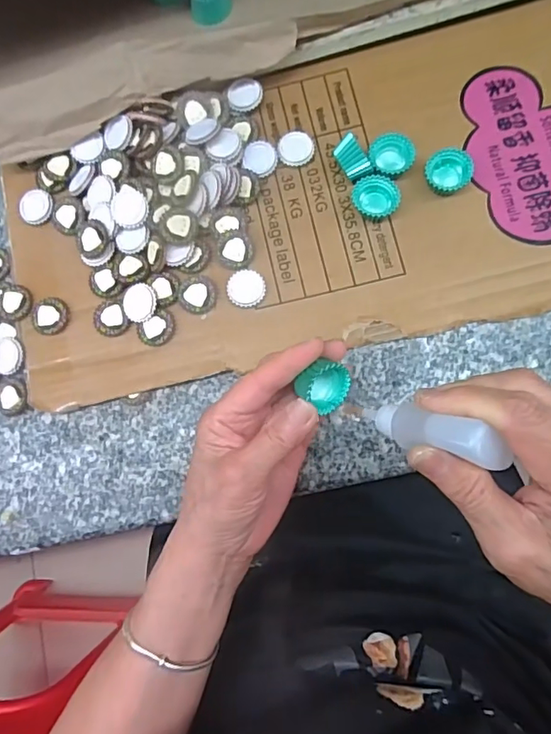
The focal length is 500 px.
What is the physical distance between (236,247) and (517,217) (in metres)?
0.205

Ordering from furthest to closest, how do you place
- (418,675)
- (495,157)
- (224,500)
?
(495,157)
(418,675)
(224,500)

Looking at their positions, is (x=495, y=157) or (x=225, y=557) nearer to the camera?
(x=225, y=557)

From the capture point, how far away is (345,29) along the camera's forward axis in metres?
0.378

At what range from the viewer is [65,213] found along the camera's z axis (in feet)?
1.273

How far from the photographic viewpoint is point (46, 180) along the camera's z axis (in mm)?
398

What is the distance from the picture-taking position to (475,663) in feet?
1.164

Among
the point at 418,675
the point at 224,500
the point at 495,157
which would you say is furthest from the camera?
the point at 495,157

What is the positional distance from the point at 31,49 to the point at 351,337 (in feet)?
1.188

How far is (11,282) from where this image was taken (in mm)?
395

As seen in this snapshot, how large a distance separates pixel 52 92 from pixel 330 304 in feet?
0.831

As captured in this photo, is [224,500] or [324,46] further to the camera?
[324,46]

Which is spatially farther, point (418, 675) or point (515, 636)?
point (515, 636)

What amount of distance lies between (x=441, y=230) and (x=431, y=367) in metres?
0.102

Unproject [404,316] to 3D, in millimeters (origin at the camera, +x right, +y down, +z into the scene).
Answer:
(93, -36, 362)

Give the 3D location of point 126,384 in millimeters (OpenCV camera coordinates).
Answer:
(-109, 13, 368)

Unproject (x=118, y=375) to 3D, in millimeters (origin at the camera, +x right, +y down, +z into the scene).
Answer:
(-116, 6, 370)

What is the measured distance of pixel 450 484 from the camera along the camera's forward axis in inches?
8.48

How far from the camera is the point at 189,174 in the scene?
0.367m

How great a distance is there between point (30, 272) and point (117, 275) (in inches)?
2.97

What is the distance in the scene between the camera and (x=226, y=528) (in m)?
0.280

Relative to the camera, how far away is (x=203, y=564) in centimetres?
29.0

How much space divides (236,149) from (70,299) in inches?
6.66
